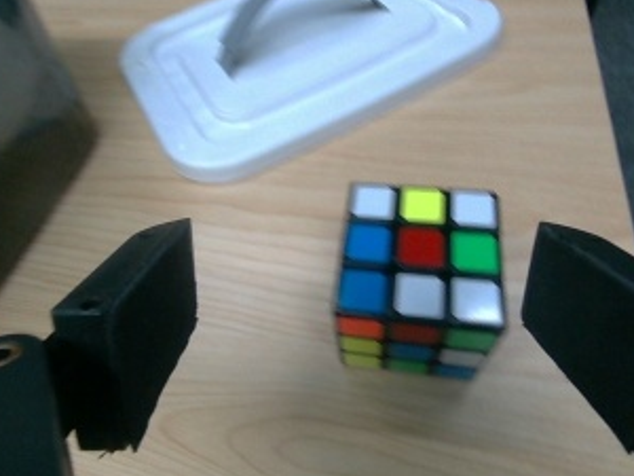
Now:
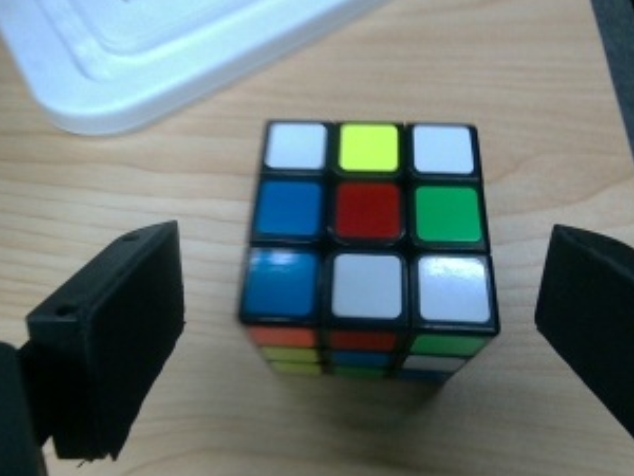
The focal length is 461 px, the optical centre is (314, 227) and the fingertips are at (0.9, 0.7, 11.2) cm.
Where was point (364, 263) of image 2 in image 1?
[417, 281]
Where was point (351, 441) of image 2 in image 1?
[399, 418]
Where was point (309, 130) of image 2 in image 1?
[383, 192]
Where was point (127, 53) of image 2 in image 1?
[235, 121]
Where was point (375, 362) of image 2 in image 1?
[421, 356]
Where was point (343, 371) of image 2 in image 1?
[396, 365]
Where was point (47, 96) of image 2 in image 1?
[174, 151]
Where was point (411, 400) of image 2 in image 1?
[445, 393]
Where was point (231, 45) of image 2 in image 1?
[314, 118]
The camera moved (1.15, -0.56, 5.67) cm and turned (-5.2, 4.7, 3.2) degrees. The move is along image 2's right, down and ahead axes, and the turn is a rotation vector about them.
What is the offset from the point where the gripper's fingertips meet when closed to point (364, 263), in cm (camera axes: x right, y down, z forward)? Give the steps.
Same point in image 1: (417, 281)
Lens distortion: small
Corrected for the turn = (417, 281) rotated by (5.2, -4.7, -3.2) degrees = (379, 234)
Parallax in y = 234 - 263 = -29 px
Pixels from centre = 234 - 227 = 7 px
Depth = (focal length * move down - pixels from centre * move ahead) / parallax = (461 * (-0.56) - 7 * 5.67) / (-29) = (-258.16 - 39.69) / (-29) = -297.85 / (-29) = 10.3 cm
Right of the camera = (x - centre x) * depth / focal length = (364 - 314) * 10.3 / 461 = 1.1 cm
Down from the camera = (y - centre y) * depth / focal length = (263 - 227) * 10.3 / 461 = 0.8 cm
Offset = (right, down, depth) - fingertips = (1.1, 0.8, 10.3) - (0.9, 0.7, 11.2) = (0.2, 0.1, -0.9) cm
Between the fingers? yes
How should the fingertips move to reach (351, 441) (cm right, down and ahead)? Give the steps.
Same point in image 1: (399, 418)
Lens distortion: small
Corrected for the turn = (399, 418) rotated by (5.2, -4.7, -3.2) degrees = (367, 365)
Parallax in y = 365 - 441 = -76 px
Pixels from centre = 365 - 227 = 138 px
Depth = (focal length * move down - pixels from centre * move ahead) / parallax = (461 * (-0.56) - 138 * 5.67) / (-76) = (-258.16 - 782.46) / (-76) = -1040.62 / (-76) = 13.7 cm
Right of the camera = (x - centre x) * depth / focal length = (351 - 314) * 13.7 / 461 = 1.1 cm
Down from the camera = (y - centre y) * depth / focal length = (441 - 227) * 13.7 / 461 = 6.4 cm
Offset = (right, down, depth) - fingertips = (1.1, 6.4, 13.7) - (0.9, 0.7, 11.2) = (0.2, 5.7, 2.5) cm
Between the fingers? no
